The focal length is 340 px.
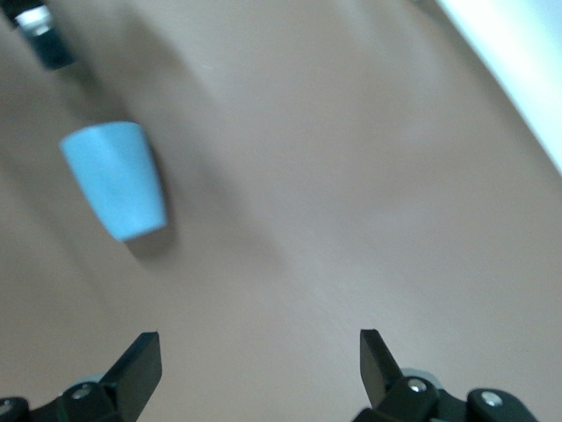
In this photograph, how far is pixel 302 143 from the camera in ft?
1.301

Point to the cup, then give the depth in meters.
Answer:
[115,180], 0.276 meters

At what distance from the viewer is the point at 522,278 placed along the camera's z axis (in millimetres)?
396

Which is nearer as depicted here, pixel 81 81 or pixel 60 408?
pixel 60 408

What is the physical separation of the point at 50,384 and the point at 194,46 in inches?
16.19

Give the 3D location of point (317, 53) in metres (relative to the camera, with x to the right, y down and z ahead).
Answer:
(0.041, -0.189, 0.401)

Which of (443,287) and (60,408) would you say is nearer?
(60,408)

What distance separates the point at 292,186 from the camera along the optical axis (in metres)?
0.393

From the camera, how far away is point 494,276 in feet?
1.298

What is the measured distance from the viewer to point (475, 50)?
1.338ft

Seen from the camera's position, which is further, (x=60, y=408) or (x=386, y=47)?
(x=386, y=47)

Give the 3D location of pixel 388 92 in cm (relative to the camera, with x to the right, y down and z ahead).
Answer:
(12.6, -14.2, 40.3)

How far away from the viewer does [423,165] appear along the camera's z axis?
1.315 ft

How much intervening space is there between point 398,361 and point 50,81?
0.505m

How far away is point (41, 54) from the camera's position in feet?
1.086

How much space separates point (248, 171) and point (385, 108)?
17.9 cm

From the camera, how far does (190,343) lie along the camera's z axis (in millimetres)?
377

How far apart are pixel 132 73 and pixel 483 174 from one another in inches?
16.82
